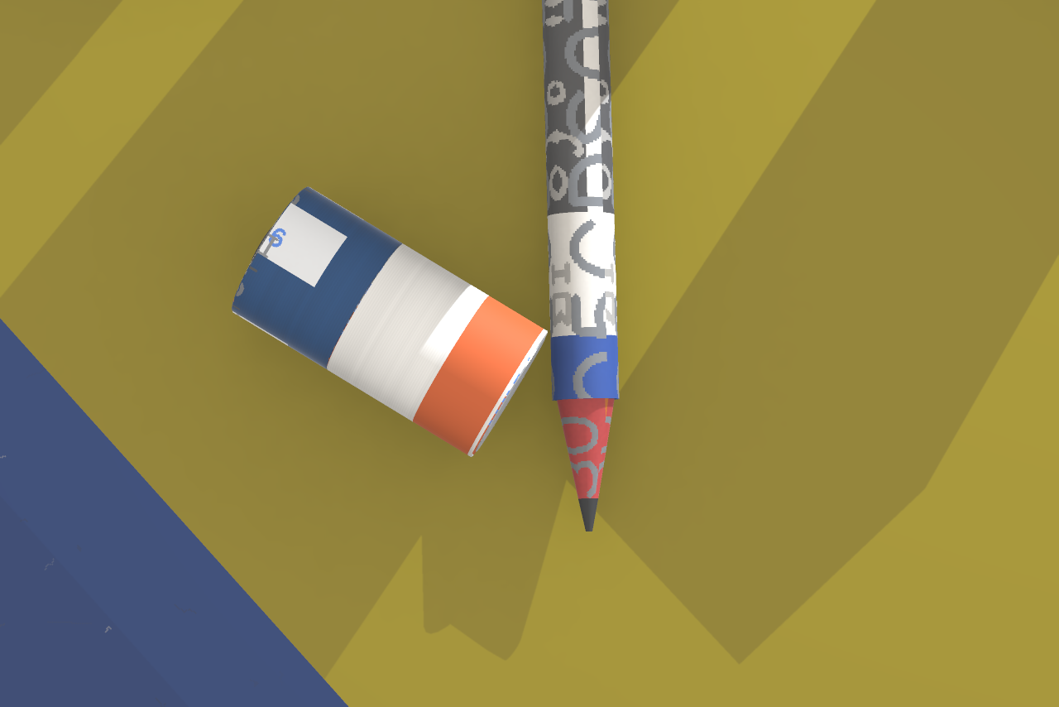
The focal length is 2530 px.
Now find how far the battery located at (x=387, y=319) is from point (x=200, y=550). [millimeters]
601 millimeters
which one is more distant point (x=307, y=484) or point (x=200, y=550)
point (x=200, y=550)
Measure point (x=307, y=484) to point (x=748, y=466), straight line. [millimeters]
80 millimeters
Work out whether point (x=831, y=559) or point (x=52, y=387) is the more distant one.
point (x=52, y=387)
